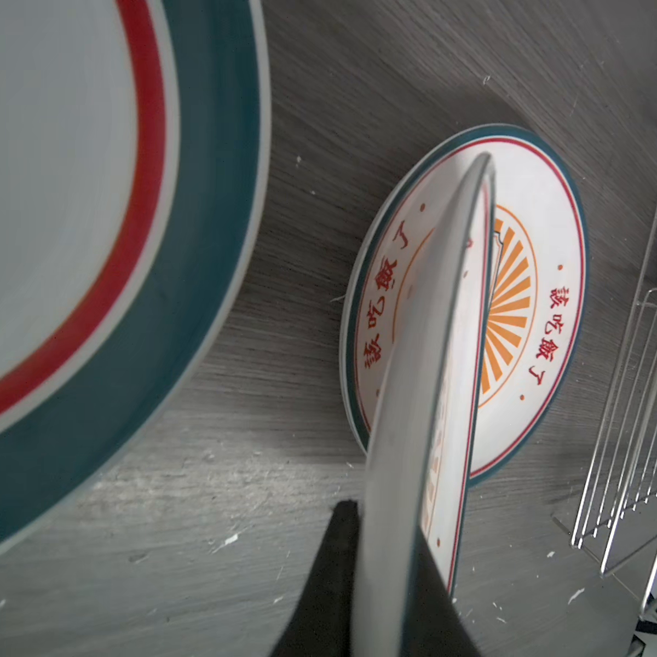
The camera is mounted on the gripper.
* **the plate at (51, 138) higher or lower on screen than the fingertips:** higher
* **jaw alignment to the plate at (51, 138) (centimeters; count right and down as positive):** [-7.1, -8.4]
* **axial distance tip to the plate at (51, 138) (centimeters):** 3.0
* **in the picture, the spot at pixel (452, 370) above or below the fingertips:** above
